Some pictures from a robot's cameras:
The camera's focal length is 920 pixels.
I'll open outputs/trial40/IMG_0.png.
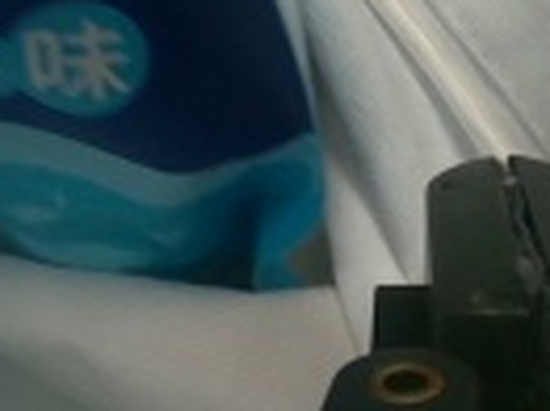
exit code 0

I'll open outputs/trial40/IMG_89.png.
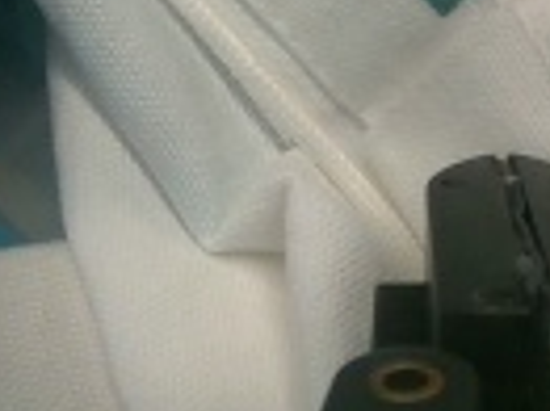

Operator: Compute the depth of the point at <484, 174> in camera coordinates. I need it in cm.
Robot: 11
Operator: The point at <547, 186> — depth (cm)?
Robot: 10
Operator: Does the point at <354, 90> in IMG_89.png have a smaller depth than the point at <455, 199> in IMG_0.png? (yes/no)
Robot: No.
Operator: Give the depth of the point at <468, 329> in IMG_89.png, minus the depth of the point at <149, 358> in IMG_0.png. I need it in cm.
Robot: -7
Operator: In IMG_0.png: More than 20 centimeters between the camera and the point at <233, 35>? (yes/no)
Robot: No.
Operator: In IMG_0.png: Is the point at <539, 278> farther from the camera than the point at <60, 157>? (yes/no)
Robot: No.
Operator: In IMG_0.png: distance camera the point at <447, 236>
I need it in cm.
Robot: 9
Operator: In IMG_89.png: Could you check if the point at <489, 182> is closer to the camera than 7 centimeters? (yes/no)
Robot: No.
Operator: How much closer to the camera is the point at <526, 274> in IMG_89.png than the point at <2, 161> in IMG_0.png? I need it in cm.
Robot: 6
